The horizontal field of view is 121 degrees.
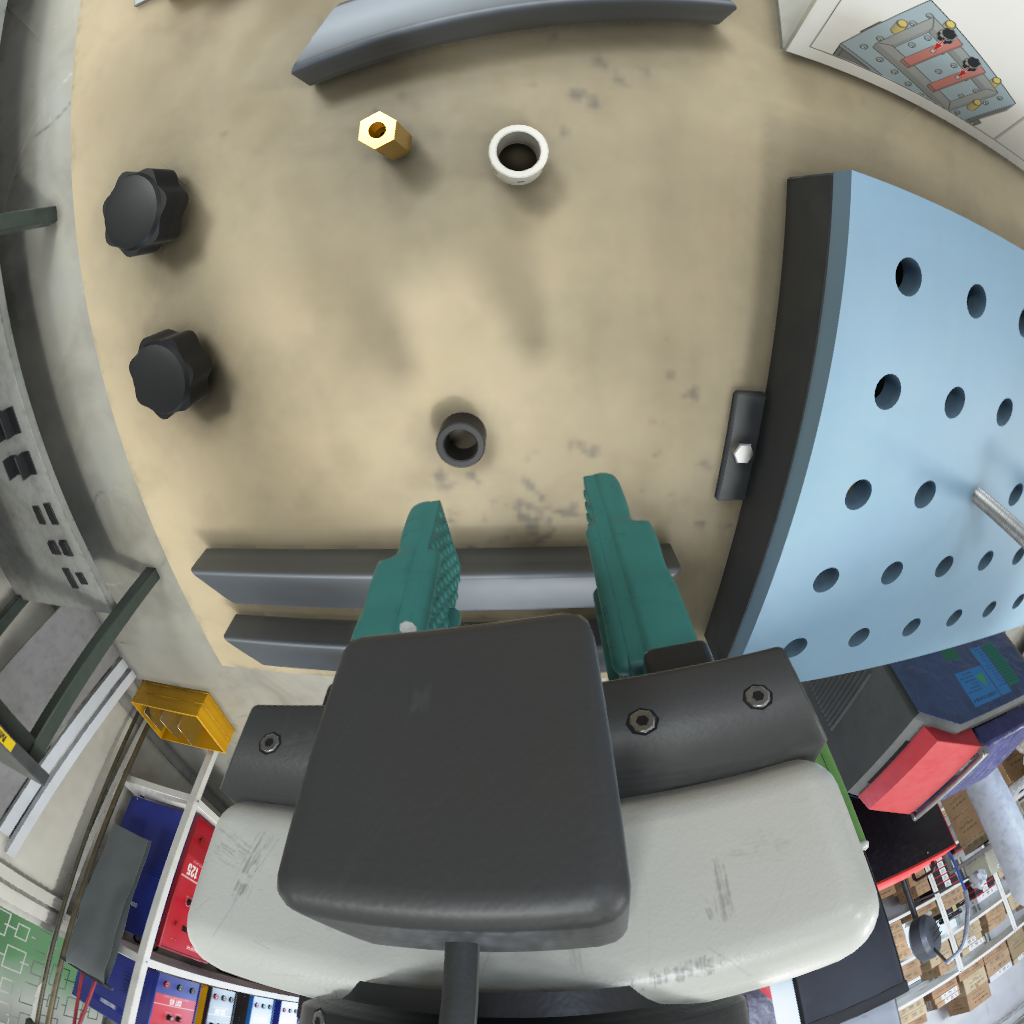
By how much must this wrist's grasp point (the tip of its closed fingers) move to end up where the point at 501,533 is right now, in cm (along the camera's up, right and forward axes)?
(-0.7, -0.8, 9.5)

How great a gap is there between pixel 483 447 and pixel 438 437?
0.020 metres

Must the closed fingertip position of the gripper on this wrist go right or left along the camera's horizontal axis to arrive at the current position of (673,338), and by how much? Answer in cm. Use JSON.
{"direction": "right", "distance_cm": 7.0}

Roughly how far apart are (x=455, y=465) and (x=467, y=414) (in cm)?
2.4

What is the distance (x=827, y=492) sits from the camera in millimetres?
182

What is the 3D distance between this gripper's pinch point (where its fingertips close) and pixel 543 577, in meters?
0.085

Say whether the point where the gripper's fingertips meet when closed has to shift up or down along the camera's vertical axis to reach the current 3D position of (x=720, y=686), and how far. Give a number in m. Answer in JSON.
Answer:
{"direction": "down", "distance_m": 0.022}

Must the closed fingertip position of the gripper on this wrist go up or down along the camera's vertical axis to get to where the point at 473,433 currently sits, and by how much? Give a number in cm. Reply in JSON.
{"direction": "up", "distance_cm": 3.8}

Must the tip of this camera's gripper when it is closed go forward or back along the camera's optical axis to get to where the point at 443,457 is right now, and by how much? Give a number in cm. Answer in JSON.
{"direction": "forward", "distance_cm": 5.6}

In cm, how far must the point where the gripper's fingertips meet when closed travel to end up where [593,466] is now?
8.7

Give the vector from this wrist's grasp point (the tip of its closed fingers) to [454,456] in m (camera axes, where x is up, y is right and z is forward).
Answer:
(0.029, -0.028, 0.059)

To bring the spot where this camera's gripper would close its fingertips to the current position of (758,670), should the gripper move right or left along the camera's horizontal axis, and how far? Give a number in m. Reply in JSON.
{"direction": "right", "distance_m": 0.036}

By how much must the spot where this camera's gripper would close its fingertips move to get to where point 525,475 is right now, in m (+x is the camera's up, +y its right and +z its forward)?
(0.022, 0.004, 0.077)

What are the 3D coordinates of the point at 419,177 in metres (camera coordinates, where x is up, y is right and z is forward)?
(0.135, -0.037, 0.162)

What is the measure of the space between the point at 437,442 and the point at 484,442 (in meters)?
0.021

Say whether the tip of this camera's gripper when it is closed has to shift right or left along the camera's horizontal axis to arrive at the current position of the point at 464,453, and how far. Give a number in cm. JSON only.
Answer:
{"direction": "left", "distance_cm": 2.4}

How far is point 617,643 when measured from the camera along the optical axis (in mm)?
90

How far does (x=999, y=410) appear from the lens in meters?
0.164

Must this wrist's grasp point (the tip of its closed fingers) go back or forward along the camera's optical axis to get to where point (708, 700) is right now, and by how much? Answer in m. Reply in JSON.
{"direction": "back", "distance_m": 0.095}

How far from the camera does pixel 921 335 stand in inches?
5.59
